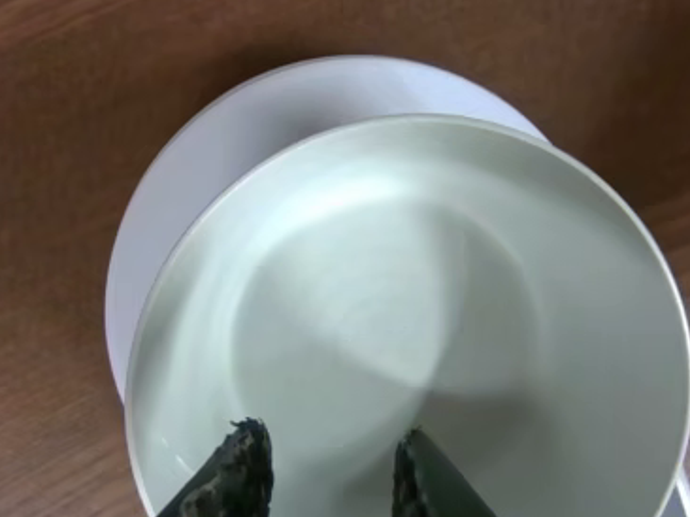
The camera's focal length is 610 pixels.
How far apart are the fingertips and the white scale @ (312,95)? Reply in plain English.
Answer: Approximately 10.3 cm.
How big is the sideways gap from the hand to the white bowl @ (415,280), and which way? Reply in plain English.
Answer: Should be 2.1 cm to the right.
how far do I still have to push forward to be even with the white bowl
Reply in plain English.
Answer: 7.9 cm in the pointing direction.
